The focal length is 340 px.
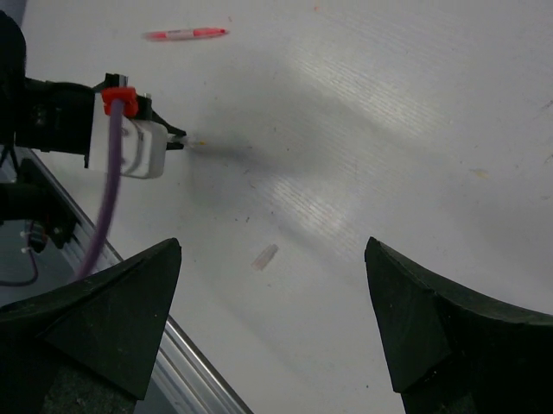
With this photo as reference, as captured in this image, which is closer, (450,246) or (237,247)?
(450,246)

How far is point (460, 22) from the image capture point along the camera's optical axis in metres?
0.263

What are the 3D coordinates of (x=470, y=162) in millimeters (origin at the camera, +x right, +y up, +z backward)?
(145, 33, -262)

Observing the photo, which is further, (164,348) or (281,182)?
(164,348)

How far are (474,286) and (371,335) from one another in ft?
0.324

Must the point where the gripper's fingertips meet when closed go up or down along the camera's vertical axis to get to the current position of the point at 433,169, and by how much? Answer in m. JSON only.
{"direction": "up", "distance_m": 0.048}

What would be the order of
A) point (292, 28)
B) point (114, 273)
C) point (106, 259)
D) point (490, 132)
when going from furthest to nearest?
point (106, 259)
point (292, 28)
point (490, 132)
point (114, 273)

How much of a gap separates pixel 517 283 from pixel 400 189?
110 millimetres

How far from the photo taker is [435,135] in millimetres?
274

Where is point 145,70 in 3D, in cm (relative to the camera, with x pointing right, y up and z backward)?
(-18.6, 18.3, -45.6)

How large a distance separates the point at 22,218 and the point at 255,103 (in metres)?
0.463

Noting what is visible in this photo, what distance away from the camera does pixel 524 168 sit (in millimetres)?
244

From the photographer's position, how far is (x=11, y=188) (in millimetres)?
537

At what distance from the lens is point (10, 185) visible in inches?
21.32

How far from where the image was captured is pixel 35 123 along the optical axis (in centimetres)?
26.2

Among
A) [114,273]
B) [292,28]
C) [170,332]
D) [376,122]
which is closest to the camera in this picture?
[114,273]

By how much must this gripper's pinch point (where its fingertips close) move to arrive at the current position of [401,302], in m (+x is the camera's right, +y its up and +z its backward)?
(0.041, -0.011, 0.047)

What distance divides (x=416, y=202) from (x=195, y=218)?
25.6 cm

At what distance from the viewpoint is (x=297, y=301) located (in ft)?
1.131

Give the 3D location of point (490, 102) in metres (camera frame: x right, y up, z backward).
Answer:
(0.156, 0.078, -0.254)

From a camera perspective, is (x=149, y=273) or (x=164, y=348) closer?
(x=149, y=273)

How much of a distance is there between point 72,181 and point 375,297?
58.6cm

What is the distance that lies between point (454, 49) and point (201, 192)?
29.3 cm

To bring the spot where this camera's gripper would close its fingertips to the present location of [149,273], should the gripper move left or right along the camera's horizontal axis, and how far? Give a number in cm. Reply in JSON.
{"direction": "left", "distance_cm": 4.1}

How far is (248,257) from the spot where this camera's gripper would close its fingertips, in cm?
23.2

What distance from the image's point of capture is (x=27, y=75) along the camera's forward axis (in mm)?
637

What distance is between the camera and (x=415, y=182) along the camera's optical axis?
28.3 cm
